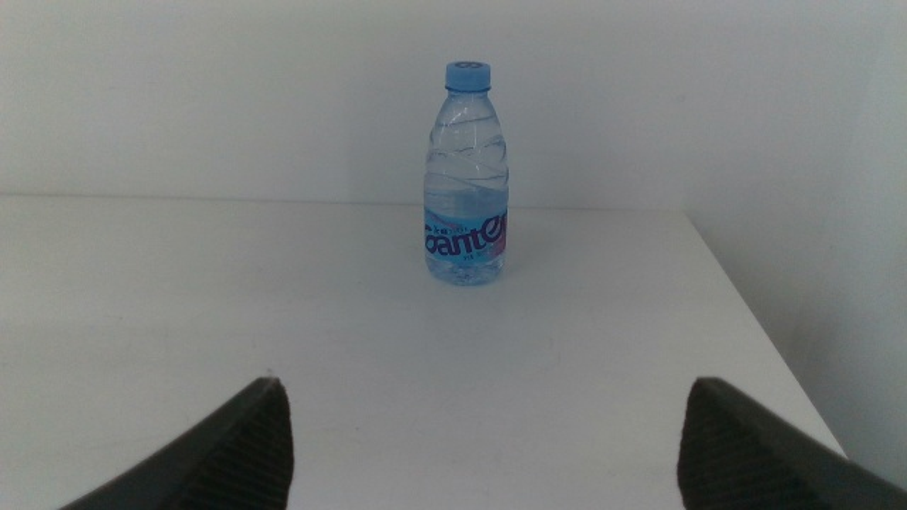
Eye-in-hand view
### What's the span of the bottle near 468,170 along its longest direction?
0.169 meters

